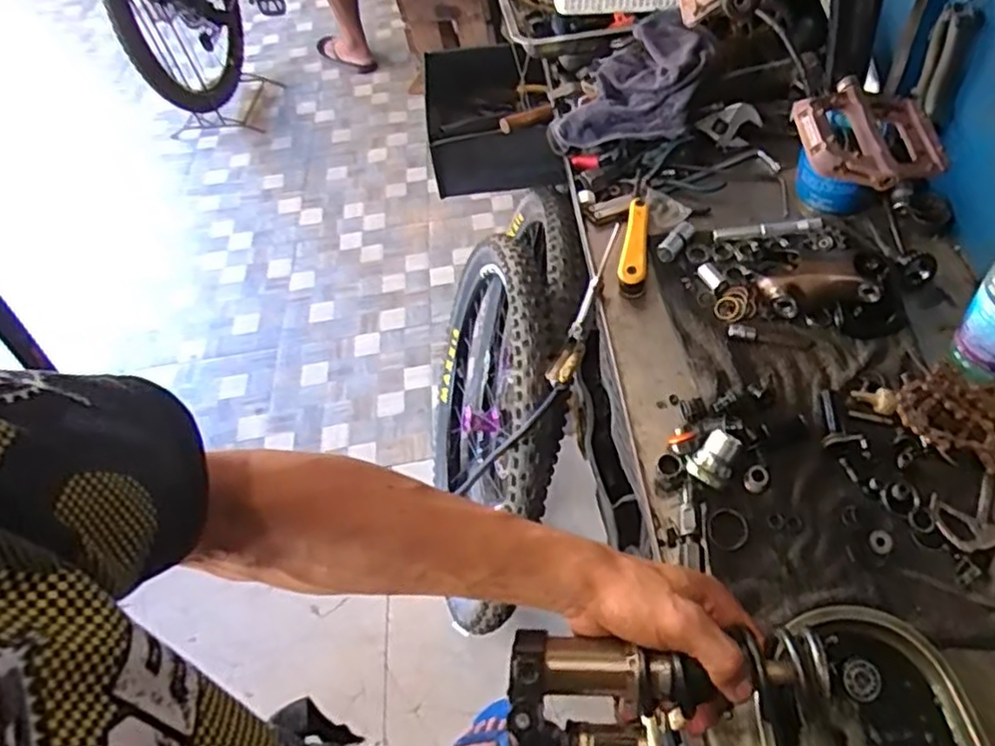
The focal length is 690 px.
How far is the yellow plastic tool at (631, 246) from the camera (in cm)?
81.8
